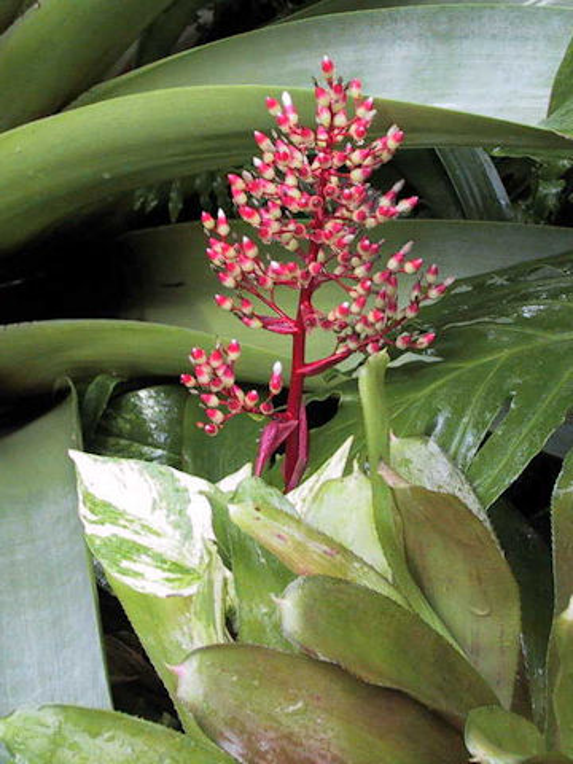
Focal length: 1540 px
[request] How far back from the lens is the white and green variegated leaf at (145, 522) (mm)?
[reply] 856 millimeters.
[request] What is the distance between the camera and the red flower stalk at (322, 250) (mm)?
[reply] 976 millimeters.
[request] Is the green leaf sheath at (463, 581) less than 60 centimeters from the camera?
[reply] Nope.
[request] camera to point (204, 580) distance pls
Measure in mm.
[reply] 819 millimeters.
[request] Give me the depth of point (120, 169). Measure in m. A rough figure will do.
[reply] 1.13 meters.
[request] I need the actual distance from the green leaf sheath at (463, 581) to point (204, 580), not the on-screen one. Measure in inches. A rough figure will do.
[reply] 5 inches.
